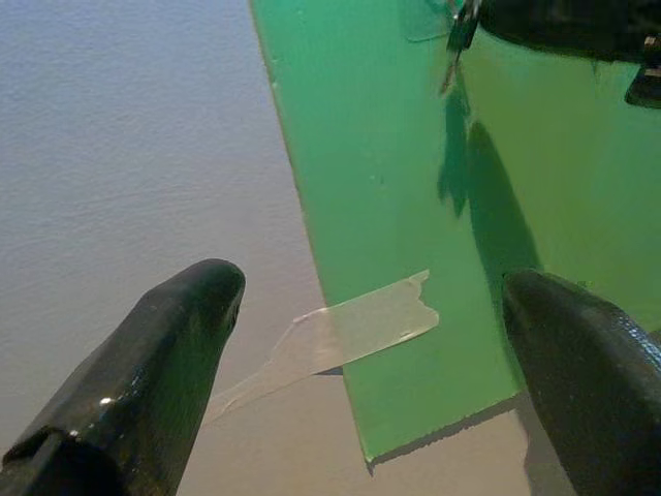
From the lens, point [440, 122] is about 10 inches away.
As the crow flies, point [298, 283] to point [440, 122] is 5 inches.
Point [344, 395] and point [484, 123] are 8 inches apart.
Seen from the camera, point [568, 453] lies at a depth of 3 inches.
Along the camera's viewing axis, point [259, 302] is 10 inches out.
